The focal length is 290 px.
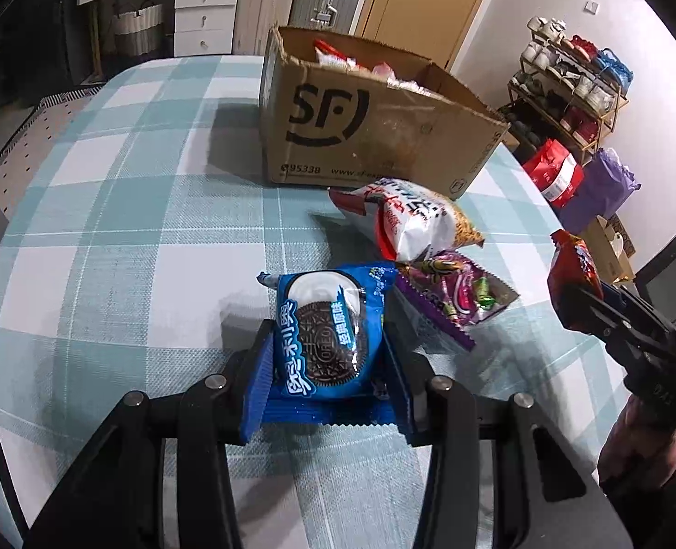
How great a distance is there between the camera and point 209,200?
0.659 feet

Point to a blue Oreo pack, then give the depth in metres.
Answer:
(325, 335), 0.109 metres

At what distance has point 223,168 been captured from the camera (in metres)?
0.222

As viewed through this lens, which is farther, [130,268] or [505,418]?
[130,268]

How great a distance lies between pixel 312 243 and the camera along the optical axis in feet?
0.673

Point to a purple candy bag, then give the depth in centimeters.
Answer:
(452,293), 15.0 centimeters

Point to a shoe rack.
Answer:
[568, 89]

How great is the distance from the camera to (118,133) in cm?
21.3

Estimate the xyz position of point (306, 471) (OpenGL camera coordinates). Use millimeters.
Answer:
(-16, -108, -128)

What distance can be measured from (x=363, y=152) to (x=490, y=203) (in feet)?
0.627

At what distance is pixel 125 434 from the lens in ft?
0.163

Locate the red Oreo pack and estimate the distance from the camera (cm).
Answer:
[573,270], 12.4 cm

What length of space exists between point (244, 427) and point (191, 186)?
0.663 ft

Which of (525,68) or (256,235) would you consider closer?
(256,235)

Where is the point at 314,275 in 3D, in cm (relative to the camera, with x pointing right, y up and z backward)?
(-1.0, -0.1, -11.9)

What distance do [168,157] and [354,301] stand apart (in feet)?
0.728

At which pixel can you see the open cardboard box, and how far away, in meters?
(360,117), 0.177 meters

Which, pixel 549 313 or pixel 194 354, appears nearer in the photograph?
pixel 194 354

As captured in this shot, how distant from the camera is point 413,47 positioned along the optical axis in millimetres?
1746

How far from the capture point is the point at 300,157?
200mm

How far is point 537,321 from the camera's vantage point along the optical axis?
8.89 inches

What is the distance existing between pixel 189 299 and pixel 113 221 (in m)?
0.098
